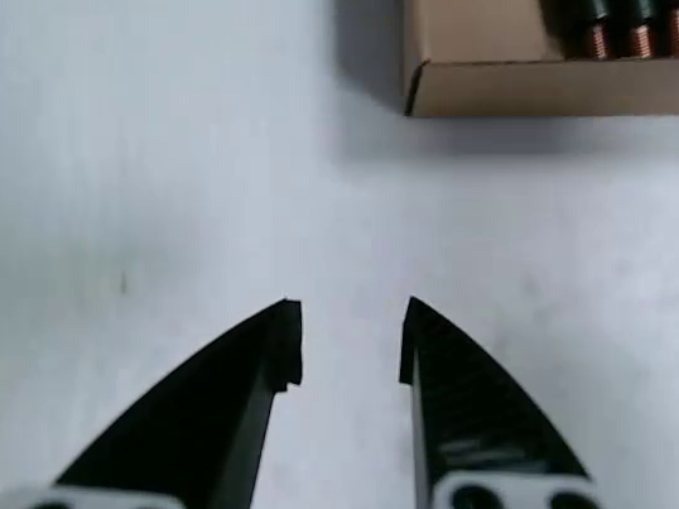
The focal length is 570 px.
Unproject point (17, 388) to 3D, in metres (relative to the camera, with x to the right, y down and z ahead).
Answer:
(-0.131, 0.054, 0.231)

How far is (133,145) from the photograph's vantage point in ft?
0.823

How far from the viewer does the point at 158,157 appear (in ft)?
0.819

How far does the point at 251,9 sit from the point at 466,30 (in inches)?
3.93

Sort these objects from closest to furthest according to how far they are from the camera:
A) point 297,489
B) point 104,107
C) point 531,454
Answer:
point 531,454
point 297,489
point 104,107

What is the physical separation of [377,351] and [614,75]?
0.137 m

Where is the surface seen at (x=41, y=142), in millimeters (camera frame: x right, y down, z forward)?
(-133, -50, 252)

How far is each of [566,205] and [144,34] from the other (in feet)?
0.671

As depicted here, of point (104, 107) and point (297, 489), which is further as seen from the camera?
point (104, 107)

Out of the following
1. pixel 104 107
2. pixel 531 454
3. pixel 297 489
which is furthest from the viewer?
pixel 104 107

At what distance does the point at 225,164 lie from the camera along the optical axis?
24.8 centimetres

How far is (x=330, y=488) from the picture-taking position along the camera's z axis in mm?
223

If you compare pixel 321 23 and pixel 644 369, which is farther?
pixel 321 23

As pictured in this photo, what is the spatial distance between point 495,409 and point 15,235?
224 millimetres

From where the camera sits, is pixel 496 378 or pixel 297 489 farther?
pixel 297 489

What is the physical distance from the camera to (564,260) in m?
0.238

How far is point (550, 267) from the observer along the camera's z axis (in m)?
0.237

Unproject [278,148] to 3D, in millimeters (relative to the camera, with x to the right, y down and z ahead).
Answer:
(-27, -47, 250)

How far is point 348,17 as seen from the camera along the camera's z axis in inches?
10.31

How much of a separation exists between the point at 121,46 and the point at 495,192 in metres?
0.182

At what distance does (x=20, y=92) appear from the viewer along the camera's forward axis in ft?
0.843

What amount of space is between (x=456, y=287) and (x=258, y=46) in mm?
141

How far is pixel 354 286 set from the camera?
0.237 m
